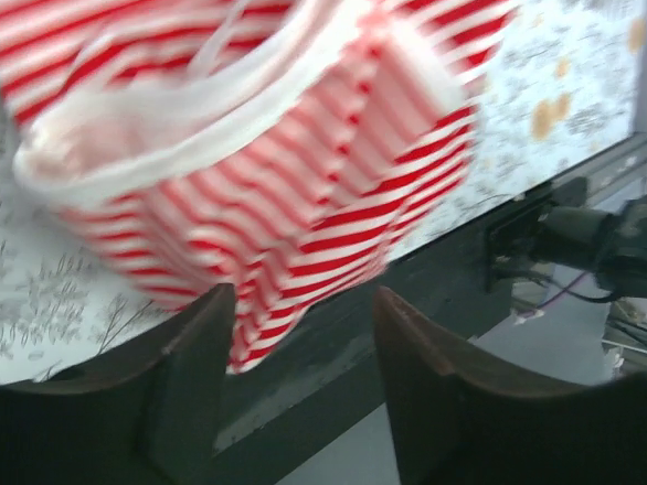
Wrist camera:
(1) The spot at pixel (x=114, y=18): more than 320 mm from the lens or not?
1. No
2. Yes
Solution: 1
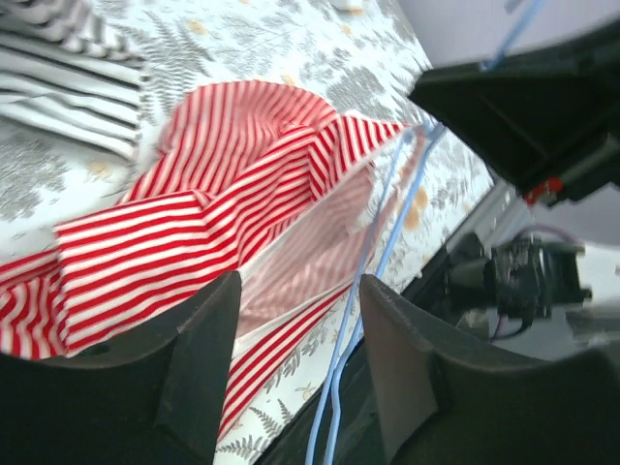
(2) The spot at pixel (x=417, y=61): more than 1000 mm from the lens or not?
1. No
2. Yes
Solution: 1
